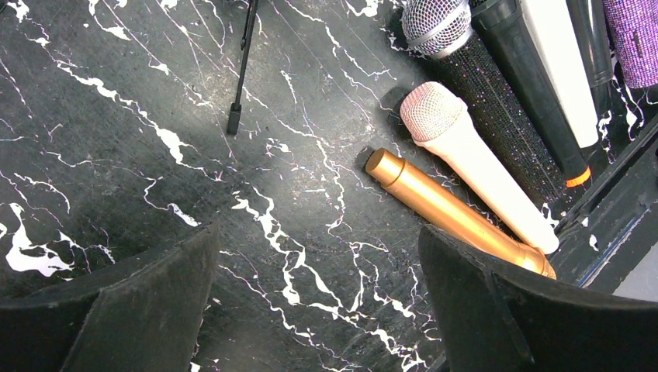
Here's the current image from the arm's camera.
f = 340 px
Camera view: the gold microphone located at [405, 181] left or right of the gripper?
right
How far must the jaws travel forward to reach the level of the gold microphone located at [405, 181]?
~10.1 centimeters
